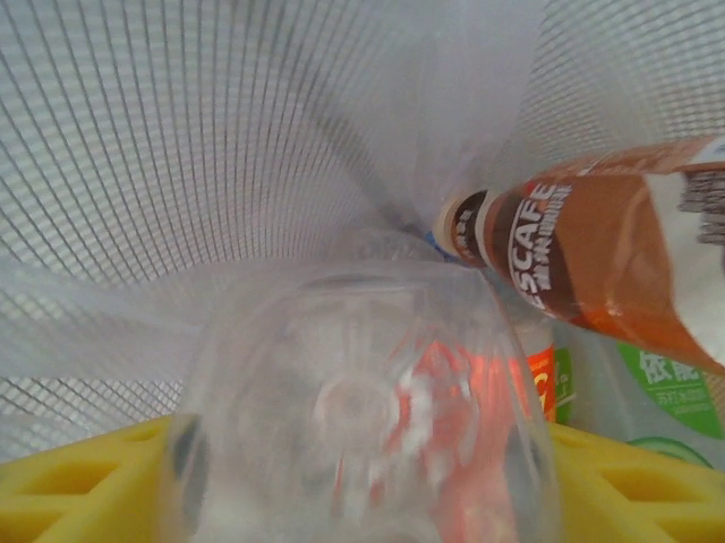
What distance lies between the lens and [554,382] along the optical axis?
173 mm

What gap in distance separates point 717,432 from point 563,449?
5.19 inches

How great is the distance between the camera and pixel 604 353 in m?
0.17

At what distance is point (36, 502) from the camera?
0.06 meters

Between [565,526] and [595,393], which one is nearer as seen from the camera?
[565,526]

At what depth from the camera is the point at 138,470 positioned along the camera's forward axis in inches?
2.66

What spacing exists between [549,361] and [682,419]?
49 millimetres

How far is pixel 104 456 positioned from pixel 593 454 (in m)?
0.08

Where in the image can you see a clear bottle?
(363, 396)

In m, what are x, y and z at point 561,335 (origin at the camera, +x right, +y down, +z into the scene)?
(0.083, 0.024, 0.178)

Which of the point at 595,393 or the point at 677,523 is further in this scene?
the point at 595,393

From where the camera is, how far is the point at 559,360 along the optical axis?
0.581ft

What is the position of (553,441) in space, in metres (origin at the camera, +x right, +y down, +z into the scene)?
(0.035, 0.030, 0.079)

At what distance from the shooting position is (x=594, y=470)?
68mm

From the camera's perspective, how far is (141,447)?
74mm

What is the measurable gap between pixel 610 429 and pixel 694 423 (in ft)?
0.10

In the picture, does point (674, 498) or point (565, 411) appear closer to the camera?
point (674, 498)

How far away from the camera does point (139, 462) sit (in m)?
0.07
